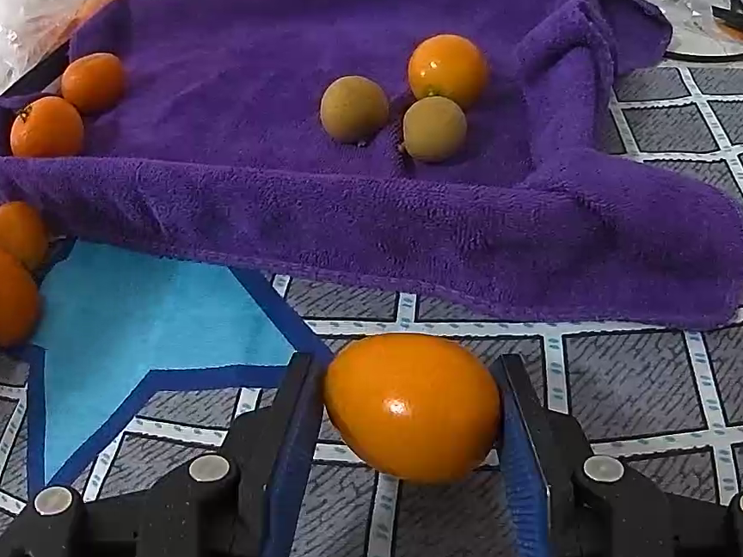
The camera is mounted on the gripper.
Looking at the small orange fruit near <412, 402>, how wide is it in inches? Answer: 1.4in.
Looking at this photo, what's the depth of the purple towel near <202, 186> in inches? Answer: 6.2in.
Based on this photo, what's the distance between the purple towel near <202, 186> and the small orange fruit near <412, 402> in inches? Answer: 3.9in.
